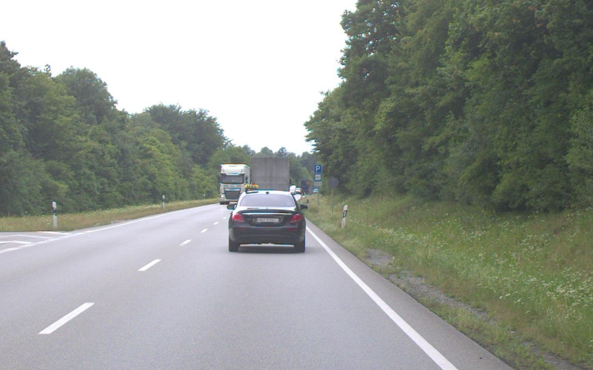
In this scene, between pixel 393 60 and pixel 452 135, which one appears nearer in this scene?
pixel 452 135

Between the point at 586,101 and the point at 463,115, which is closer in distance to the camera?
the point at 586,101

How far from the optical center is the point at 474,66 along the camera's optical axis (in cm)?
4334

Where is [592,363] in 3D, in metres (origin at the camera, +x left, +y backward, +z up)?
(-2.59, -13.06, -1.55)

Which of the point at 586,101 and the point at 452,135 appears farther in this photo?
the point at 452,135

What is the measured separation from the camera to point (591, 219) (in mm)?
30979

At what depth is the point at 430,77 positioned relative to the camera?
53.7 metres

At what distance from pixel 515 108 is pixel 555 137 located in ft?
10.2

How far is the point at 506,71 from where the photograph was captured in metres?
45.2

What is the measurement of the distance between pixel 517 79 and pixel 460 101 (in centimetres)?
1186

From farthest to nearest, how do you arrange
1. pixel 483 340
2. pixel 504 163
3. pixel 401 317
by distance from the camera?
pixel 504 163
pixel 401 317
pixel 483 340

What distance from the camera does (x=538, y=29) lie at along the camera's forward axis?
3607 cm

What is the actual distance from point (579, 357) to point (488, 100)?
3420 centimetres

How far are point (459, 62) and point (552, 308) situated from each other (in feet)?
107

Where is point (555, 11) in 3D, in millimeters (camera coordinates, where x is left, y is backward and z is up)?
(-5779, -33421, 3842)

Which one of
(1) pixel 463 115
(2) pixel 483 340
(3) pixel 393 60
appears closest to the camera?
(2) pixel 483 340

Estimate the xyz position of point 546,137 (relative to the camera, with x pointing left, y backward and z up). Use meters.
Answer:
(-6.17, -36.92, 1.17)

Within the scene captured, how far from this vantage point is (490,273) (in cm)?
2373

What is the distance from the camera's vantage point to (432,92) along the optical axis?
52411 millimetres

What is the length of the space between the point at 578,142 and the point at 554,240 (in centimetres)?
456

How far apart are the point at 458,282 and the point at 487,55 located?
1978 cm

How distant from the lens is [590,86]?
3296 cm

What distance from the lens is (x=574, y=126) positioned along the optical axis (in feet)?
111
